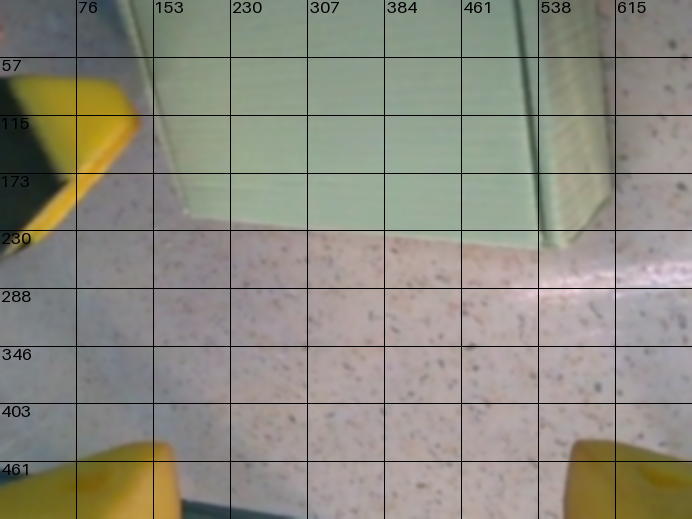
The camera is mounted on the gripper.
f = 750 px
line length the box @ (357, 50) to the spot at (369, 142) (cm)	2.6
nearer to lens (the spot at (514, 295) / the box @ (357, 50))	box @ (357, 50)
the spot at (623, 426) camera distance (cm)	25.7
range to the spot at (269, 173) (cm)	24.3
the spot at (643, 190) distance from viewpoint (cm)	21.6
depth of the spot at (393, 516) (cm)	35.9
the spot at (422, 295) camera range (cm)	28.7
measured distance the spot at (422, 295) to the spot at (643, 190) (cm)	9.7
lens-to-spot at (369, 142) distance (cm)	21.3
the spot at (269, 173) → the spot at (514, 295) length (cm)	9.4
